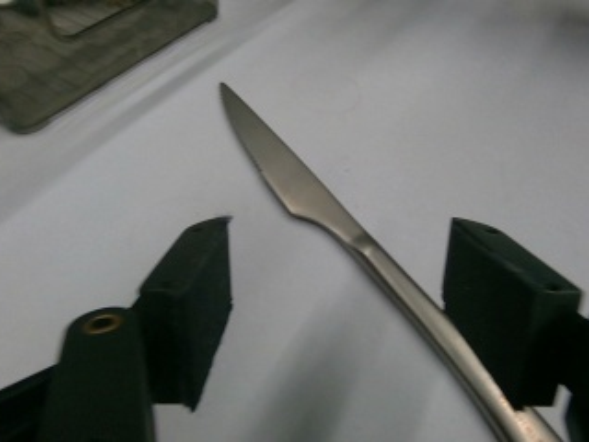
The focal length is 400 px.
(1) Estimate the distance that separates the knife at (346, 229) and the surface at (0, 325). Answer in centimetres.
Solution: Just about 13 centimetres.
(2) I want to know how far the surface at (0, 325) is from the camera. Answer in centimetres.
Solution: Estimated at 14 centimetres.
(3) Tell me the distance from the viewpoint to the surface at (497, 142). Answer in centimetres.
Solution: Roughly 21 centimetres from the viewpoint.
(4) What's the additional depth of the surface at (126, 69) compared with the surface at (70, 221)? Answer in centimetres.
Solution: by 5 centimetres
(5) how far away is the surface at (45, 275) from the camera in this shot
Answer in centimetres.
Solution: Roughly 15 centimetres from the viewpoint.
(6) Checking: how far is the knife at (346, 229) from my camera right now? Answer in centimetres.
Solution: It's about 17 centimetres away.
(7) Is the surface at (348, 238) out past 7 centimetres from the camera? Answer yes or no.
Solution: yes
